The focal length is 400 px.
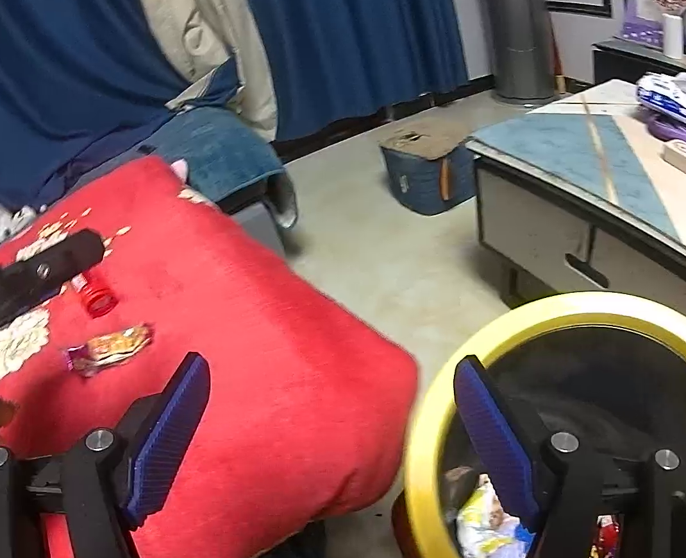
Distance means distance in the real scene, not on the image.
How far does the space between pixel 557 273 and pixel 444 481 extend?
1.937 feet

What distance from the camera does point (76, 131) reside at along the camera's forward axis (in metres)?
1.32

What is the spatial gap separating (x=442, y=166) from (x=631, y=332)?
3.321 ft

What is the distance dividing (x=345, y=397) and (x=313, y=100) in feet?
6.14

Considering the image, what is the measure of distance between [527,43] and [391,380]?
2.19m

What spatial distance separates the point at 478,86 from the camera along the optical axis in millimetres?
2103

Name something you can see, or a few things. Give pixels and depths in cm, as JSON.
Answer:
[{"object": "red flowered blanket", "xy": [272, 365], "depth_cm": 23.1}, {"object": "low coffee table", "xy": [560, 140], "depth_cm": 65.5}, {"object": "orange snack wrapper", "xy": [118, 344], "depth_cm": 26.6}, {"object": "red tube", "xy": [99, 298], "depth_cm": 31.5}, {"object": "yellow-rimmed bin", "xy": [592, 307], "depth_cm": 27.6}, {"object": "blue box", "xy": [426, 173], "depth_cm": 121.2}]

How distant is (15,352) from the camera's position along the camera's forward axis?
0.976 feet

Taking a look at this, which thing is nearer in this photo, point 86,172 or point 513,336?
point 513,336

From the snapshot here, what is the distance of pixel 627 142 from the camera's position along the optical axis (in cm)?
59.9

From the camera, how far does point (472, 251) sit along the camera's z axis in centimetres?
113.2

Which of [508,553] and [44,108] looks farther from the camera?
[44,108]

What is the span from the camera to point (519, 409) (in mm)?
87

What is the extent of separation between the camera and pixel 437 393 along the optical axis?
26.3 centimetres

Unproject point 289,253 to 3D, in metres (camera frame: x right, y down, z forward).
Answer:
(-0.185, -0.089, 1.355)

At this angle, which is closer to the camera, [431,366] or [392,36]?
[431,366]

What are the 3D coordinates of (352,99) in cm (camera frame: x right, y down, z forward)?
(5.5, -91.5, 187.3)

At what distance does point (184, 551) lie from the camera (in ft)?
0.55
